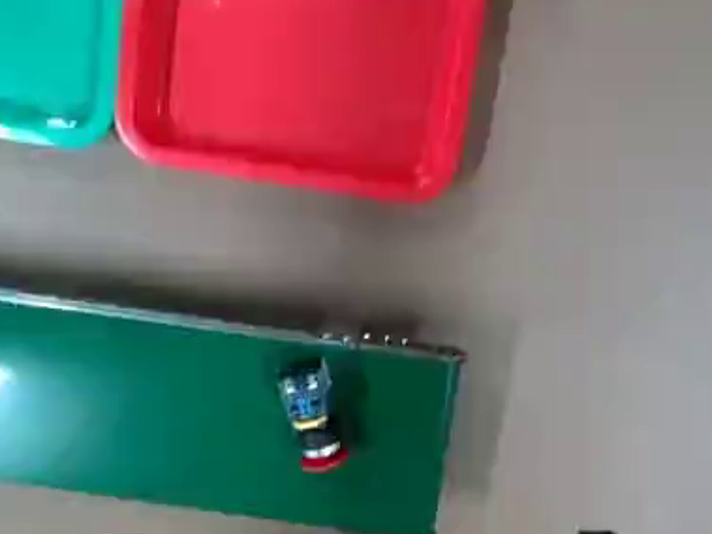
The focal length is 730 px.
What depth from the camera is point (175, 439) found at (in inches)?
22.48

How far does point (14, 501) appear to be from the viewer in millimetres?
670

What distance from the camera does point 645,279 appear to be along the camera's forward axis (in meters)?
0.587

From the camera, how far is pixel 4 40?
593mm

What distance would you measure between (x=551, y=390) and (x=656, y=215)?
0.559 ft

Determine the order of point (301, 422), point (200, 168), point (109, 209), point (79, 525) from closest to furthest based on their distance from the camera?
point (301, 422) < point (200, 168) < point (109, 209) < point (79, 525)

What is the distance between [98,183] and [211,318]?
0.502 ft

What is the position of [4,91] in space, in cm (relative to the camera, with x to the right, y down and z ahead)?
(-27.8, -13.9, 60.0)

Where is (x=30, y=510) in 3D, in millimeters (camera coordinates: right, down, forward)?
(-292, 220, 671)

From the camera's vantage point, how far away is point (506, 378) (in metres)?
0.613

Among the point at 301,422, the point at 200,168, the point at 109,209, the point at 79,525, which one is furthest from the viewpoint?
the point at 79,525

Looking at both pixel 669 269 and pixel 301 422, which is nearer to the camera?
pixel 301 422

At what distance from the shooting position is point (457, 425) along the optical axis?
0.624 metres

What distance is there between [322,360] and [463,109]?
0.215m

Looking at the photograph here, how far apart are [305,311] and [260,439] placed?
113mm

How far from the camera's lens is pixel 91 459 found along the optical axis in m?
0.580

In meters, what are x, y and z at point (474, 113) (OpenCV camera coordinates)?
(0.094, -0.121, 0.575)

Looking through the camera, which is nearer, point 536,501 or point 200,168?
point 200,168

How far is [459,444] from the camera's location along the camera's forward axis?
2.058 feet

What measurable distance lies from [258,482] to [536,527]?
0.835ft

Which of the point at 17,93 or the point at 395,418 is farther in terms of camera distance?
the point at 17,93

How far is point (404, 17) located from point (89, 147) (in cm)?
27.3

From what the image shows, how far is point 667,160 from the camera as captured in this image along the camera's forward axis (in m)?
0.569
